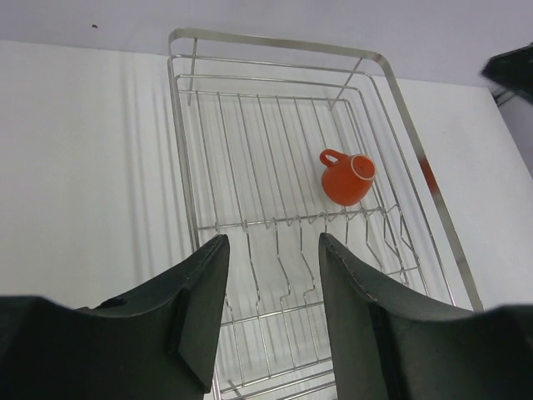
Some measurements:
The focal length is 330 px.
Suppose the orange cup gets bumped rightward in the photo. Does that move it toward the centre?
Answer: No.
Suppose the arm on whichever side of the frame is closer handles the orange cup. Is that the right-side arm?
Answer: Yes.
